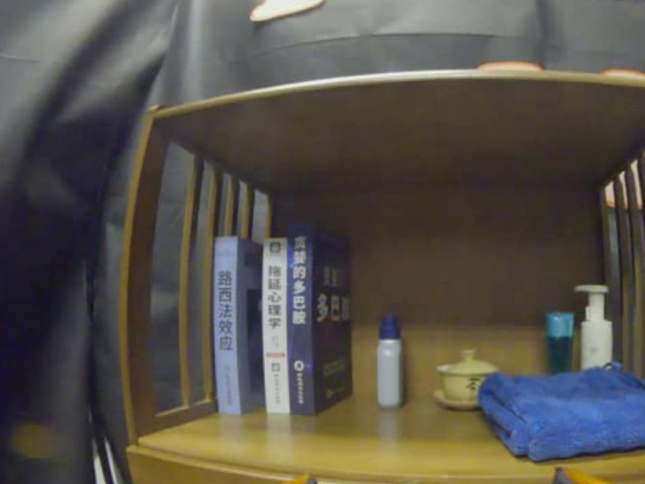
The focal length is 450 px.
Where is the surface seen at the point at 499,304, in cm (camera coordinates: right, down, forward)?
(27.6, 10.9, 66.4)

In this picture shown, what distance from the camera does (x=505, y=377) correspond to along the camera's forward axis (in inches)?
18.22

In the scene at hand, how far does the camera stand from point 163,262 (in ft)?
2.671

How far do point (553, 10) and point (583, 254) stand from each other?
1.992 feet

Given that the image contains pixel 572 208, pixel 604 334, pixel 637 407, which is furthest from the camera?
pixel 572 208

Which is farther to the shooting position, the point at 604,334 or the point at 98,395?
the point at 98,395

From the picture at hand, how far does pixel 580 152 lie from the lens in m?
0.522

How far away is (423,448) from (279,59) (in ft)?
2.801

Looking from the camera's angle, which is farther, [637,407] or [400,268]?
[400,268]

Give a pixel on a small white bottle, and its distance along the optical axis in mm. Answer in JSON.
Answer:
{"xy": [387, 363], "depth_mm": 602}

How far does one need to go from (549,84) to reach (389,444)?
458 millimetres

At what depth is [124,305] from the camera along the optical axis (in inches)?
17.31

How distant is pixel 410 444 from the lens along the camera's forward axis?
417 mm

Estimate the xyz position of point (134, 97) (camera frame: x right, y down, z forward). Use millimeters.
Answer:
(-405, -350, 837)

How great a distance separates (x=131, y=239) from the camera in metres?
0.451

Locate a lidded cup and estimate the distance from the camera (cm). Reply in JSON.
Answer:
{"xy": [465, 375], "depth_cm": 54.3}

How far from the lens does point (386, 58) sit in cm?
81.0

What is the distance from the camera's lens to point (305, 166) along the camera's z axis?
0.651 m

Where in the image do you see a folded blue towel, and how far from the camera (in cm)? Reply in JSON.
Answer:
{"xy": [580, 411], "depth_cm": 34.4}

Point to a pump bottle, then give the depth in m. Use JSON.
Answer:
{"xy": [597, 327], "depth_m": 0.534}

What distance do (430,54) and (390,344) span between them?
61.6 centimetres

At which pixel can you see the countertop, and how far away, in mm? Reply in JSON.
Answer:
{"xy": [370, 437], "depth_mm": 453}
